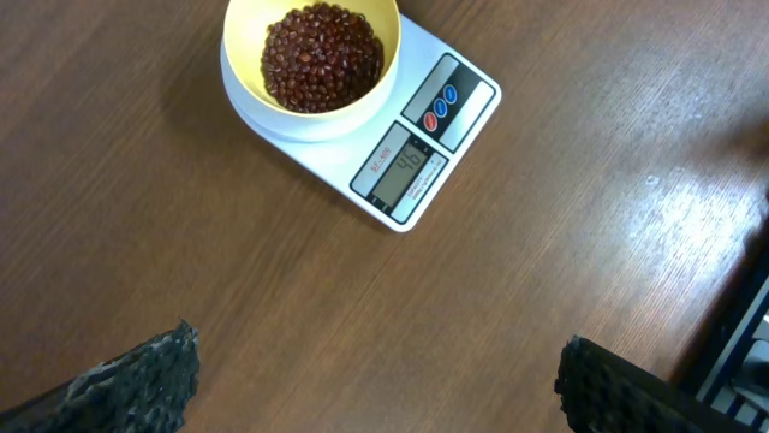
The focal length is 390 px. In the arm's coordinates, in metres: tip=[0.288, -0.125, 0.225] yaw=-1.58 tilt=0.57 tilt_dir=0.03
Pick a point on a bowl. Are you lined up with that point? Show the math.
Bowl: pixel (284, 120)
Where the gripper would land: (389, 289)
Gap right in the picture ≈ -0.074 m
Gap up in the picture ≈ 0.119 m
Picture right, in the arm's axes = (cos(yaw), sin(yaw)) = (cos(-1.58), sin(-1.58)) = (-0.009, -1.000)
Picture up, in the arm's axes = (-sin(yaw), cos(yaw)) = (1.000, -0.009)
Move = gap right · picture right + gap up · picture up = -0.074 · (-0.009, -1.000) + 0.119 · (1.000, -0.009) = (0.120, 0.073) m
Goal = tip + move = (0.288, -0.125) + (0.120, 0.073) = (0.408, -0.052) m
Length of the move = √(0.120² + 0.073²) = 0.140 m
Lined up (within 0.02 m)? 0.140 ≥ 0.02, so no
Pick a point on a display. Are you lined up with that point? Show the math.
Display: pixel (410, 161)
Where the gripper would land: (389, 289)
Gap right in the picture ≈ 0.016 m
Gap up in the picture ≈ 0.104 m
Picture right, in the arm's axes = (cos(yaw), sin(yaw)) = (cos(-1.58), sin(-1.58)) = (-0.009, -1.000)
Picture up, in the arm's axes = (-sin(yaw), cos(yaw)) = (1.000, -0.009)
Move = gap right · picture right + gap up · picture up = 0.016 · (-0.009, -1.000) + 0.104 · (1.000, -0.009) = (0.104, -0.017) m
Goal = tip + move = (0.288, -0.125) + (0.104, -0.017) = (0.392, -0.142) m
Length of the move = √(0.104² + (-0.017)²) = 0.105 m
Lined up (within 0.02 m)? 0.105 ≥ 0.02, so no
